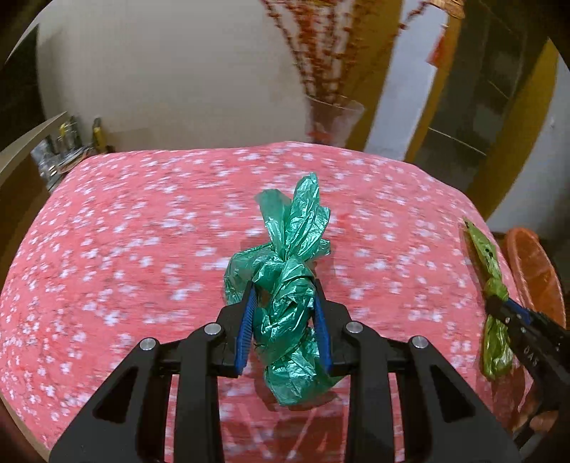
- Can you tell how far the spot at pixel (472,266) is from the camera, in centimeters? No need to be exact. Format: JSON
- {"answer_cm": 18}
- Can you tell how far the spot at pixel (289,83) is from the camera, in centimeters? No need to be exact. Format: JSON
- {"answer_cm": 63}
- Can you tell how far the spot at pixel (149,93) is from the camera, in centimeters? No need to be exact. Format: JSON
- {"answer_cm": 59}
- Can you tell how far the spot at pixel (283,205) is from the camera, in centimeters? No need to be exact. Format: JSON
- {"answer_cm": 14}
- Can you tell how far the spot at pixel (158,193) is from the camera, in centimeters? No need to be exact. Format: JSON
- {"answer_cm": 20}
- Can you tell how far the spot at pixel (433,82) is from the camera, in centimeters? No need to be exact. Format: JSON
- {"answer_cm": 53}
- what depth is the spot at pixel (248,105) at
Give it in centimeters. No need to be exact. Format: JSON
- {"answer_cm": 69}
